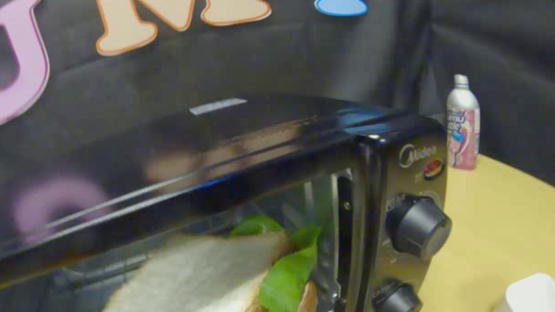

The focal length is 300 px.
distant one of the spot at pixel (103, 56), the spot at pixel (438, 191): The spot at pixel (103, 56)
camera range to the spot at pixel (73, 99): 46.2 centimetres
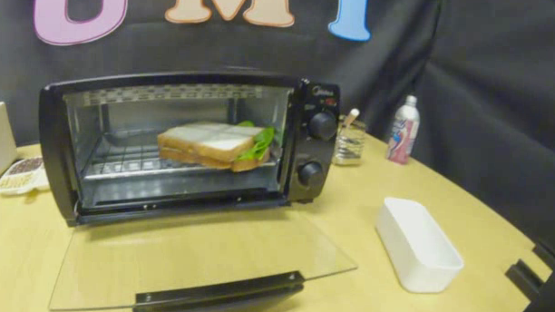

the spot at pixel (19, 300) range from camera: 17.5 centimetres
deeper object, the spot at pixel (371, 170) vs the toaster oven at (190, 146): The spot at pixel (371, 170)
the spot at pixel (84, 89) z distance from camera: 25.0 centimetres
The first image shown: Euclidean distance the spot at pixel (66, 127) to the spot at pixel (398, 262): 58.5 centimetres
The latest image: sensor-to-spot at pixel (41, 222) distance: 30.9 centimetres
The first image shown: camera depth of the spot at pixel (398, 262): 15.2 centimetres
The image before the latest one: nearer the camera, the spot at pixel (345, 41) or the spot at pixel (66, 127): The spot at pixel (66, 127)
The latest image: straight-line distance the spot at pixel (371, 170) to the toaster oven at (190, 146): 44.3 centimetres
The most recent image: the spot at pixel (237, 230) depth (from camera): 35.7 centimetres
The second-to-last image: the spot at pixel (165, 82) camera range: 53.4 centimetres
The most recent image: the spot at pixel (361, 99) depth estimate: 98.9 centimetres
